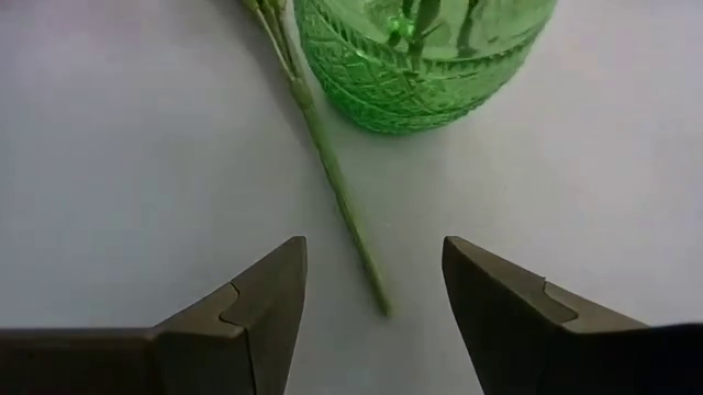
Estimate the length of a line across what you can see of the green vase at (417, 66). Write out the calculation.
Real span ≈ 5.8 cm
Edge pixels: (310, 66), (519, 66)
Span in the image = 519 - 310 = 209 px
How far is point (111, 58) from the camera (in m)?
0.144
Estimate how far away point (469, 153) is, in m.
0.143
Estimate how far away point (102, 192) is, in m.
0.125
